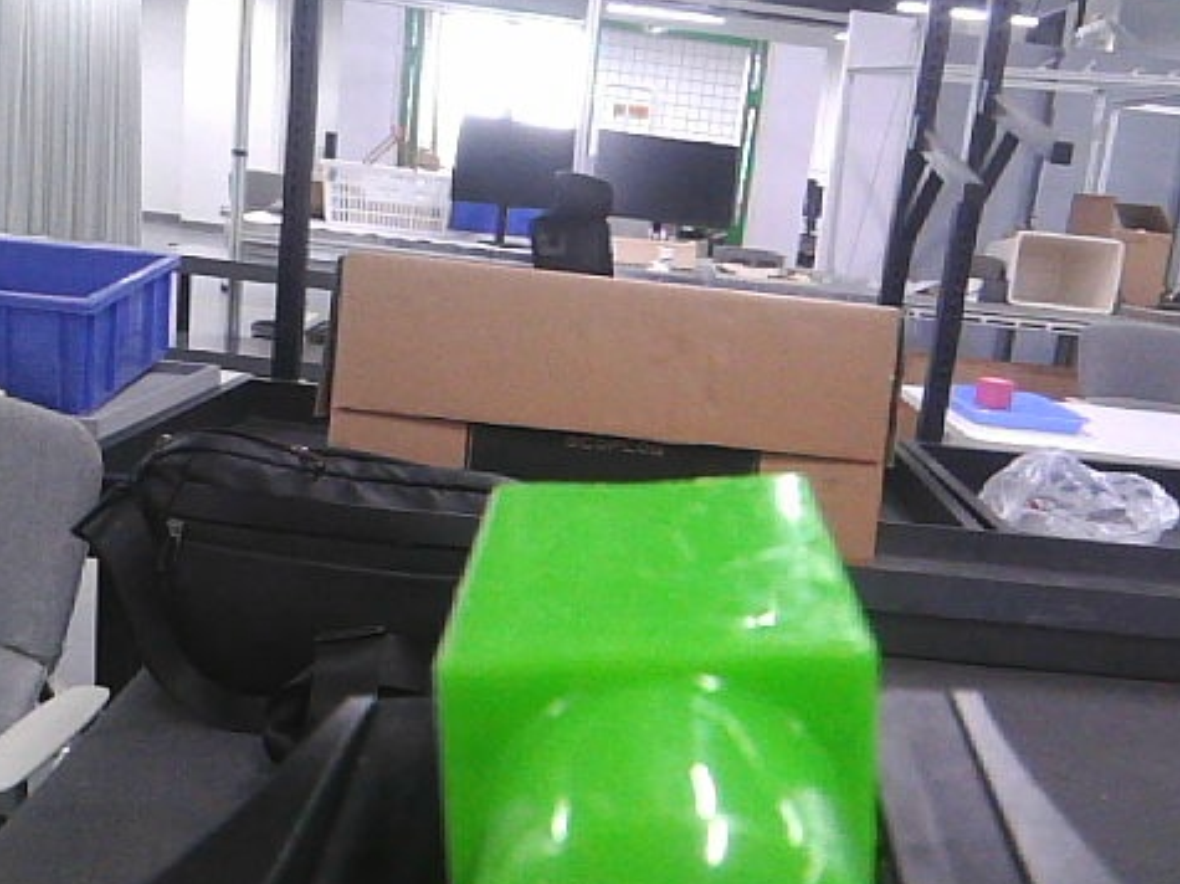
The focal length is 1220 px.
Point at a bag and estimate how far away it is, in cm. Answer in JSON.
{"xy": [284, 574], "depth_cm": 80.8}
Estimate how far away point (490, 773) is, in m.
0.083
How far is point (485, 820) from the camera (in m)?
0.082
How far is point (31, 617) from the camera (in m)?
1.166
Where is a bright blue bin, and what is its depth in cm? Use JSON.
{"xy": [58, 321], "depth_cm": 144.6}
